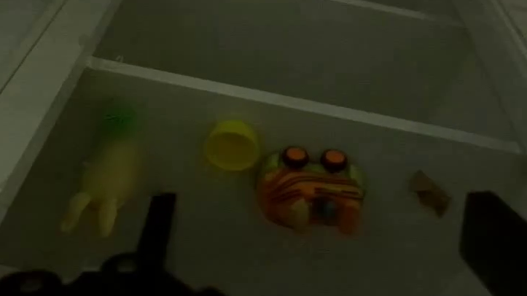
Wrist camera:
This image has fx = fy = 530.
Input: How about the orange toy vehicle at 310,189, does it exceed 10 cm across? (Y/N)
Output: N
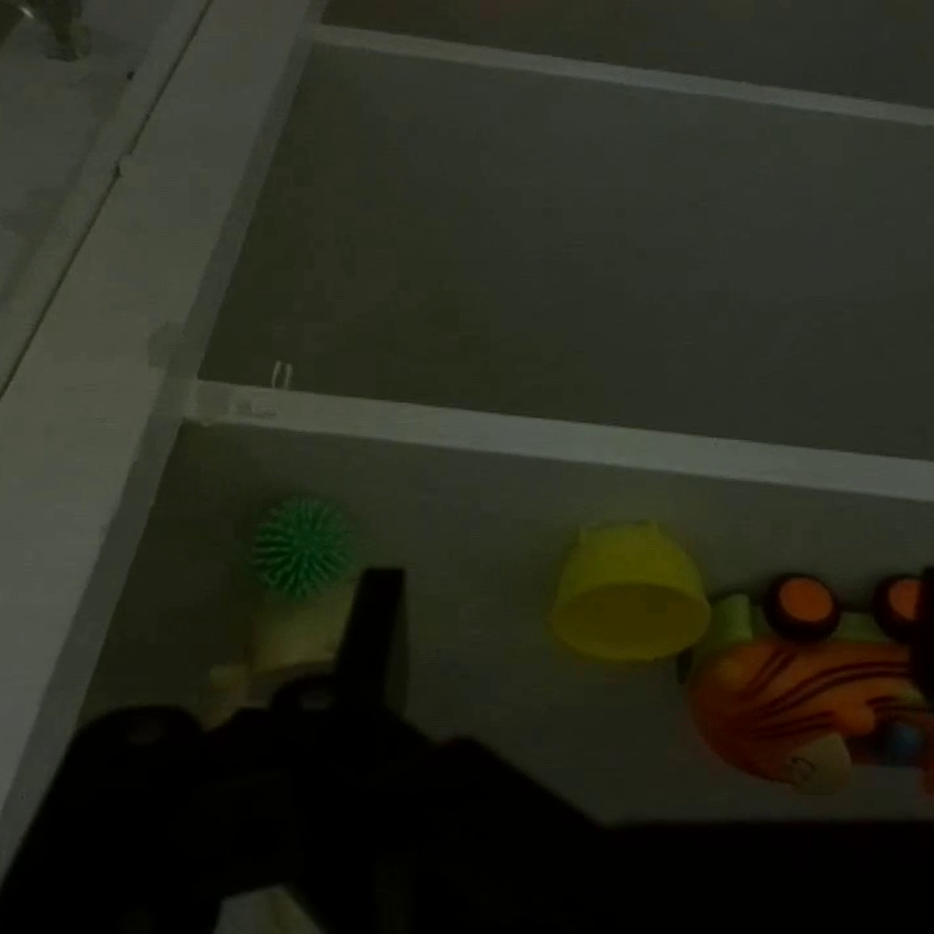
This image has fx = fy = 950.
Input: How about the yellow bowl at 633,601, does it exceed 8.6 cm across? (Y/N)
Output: N
